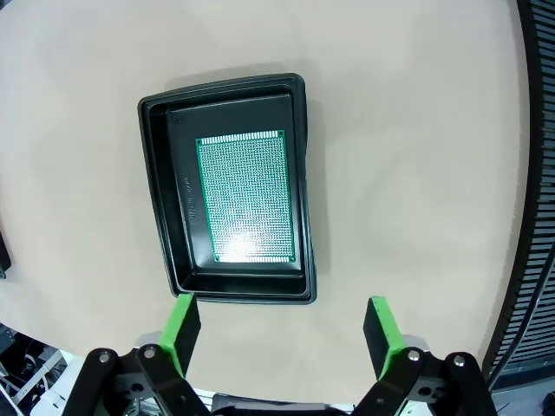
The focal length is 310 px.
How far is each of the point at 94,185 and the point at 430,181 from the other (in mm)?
338

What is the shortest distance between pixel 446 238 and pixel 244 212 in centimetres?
18.6

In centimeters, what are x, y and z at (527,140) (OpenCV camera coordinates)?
(22.6, -6.9, 20.8)

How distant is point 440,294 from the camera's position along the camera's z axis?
10.65 inches

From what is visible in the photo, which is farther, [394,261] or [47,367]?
[47,367]

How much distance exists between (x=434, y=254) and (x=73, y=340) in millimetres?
540

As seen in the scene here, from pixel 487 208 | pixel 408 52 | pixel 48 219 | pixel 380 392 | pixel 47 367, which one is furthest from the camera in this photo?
pixel 47 367

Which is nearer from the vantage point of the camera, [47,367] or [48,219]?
[48,219]

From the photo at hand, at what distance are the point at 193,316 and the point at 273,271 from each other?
170mm

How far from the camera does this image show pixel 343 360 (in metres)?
0.32

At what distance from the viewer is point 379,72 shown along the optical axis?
22.0 cm

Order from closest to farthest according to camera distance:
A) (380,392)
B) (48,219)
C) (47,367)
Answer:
(380,392) < (48,219) < (47,367)

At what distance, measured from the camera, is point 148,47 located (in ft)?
0.80

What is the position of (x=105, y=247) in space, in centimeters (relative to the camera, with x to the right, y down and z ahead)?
(-20.2, 3.6, 33.0)

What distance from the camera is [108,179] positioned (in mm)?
298

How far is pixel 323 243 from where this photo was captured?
0.28 m

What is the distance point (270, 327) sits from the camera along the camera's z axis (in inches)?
12.54

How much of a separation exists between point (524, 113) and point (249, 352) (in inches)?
14.89

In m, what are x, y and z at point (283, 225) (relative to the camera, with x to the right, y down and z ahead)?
(0.006, 0.007, 0.277)

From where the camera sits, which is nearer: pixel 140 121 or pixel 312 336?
pixel 140 121

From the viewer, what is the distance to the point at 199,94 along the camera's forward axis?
22.7 centimetres

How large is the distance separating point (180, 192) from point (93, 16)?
0.730 feet

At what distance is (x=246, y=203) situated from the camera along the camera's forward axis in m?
0.28
